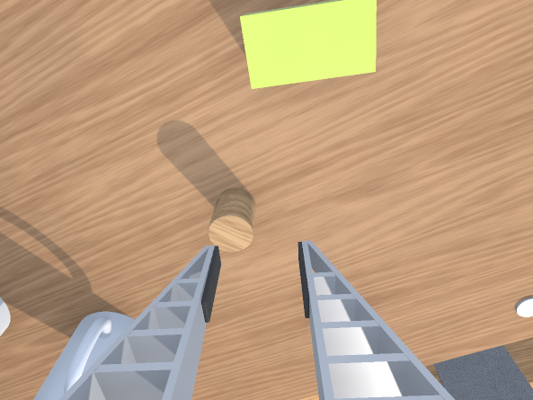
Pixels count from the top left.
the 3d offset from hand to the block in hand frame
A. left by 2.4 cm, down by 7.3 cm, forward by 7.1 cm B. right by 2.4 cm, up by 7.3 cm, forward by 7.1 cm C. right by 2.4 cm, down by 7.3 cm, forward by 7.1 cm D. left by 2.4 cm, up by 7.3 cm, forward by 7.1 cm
B
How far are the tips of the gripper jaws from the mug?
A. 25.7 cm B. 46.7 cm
A
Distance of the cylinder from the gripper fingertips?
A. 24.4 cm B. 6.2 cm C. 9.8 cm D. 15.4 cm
C
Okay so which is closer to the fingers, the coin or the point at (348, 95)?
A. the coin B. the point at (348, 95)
B
